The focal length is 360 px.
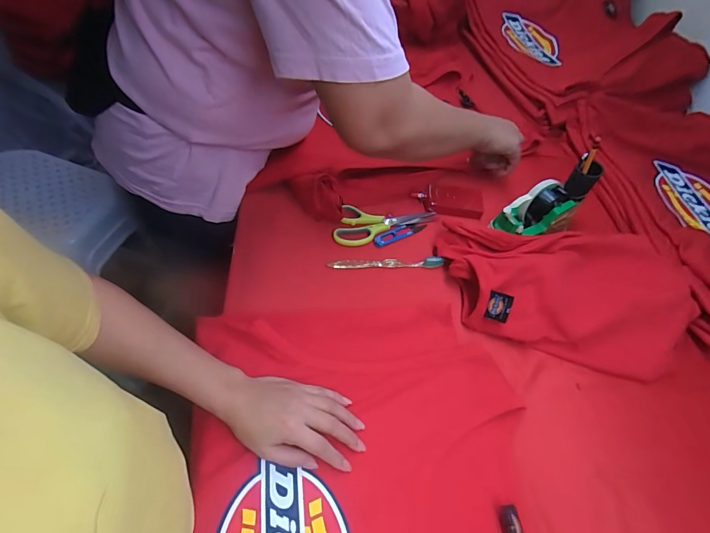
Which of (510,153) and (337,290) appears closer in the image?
(337,290)

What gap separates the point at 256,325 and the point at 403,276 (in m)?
0.23

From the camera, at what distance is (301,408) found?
1.290 ft

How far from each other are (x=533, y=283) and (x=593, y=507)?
267 mm

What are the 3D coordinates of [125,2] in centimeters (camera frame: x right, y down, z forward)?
(-27.2, -31.3, 42.5)

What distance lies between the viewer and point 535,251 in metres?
0.56

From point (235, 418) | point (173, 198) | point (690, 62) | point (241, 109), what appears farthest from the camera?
point (690, 62)

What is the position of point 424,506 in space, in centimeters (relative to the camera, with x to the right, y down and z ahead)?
(7.3, 25.7, 39.1)

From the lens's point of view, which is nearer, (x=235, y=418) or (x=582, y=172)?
(x=235, y=418)

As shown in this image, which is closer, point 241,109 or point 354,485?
point 354,485

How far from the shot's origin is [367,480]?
0.40 m

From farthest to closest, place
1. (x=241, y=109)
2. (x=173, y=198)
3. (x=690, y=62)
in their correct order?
(x=690, y=62)
(x=173, y=198)
(x=241, y=109)

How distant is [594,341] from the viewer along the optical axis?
514 mm

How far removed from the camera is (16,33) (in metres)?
0.87

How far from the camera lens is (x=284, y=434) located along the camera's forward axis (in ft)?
1.24

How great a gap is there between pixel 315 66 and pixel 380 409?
387mm

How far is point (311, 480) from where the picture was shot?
1.282 ft

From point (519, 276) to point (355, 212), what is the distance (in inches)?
10.67

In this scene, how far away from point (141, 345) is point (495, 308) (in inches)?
16.93

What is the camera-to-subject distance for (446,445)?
42.3 centimetres

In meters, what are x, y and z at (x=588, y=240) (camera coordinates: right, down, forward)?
(0.357, -0.040, 0.564)

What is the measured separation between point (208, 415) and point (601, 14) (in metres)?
1.29

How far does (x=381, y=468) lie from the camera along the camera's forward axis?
409 millimetres
